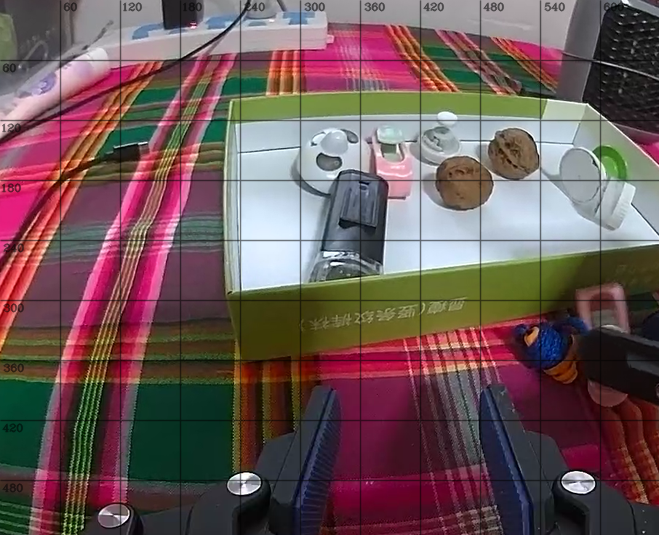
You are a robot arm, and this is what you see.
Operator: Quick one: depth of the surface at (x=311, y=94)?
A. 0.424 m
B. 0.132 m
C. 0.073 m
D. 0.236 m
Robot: D
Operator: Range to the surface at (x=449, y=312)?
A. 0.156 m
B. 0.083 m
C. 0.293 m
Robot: A
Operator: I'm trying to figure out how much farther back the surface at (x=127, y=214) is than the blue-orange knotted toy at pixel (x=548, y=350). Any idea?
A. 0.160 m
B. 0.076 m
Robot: B
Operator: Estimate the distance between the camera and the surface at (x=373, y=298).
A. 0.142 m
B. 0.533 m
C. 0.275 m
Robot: A
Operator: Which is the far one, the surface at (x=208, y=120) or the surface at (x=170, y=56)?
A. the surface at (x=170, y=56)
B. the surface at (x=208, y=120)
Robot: A
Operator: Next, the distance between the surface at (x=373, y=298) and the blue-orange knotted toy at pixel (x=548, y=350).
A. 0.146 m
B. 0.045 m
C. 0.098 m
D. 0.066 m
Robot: D
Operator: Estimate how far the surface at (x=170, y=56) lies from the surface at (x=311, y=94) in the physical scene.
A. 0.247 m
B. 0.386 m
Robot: A
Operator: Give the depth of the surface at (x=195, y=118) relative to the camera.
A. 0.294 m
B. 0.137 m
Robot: A
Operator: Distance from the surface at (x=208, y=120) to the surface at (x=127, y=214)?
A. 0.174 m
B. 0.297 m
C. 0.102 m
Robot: C
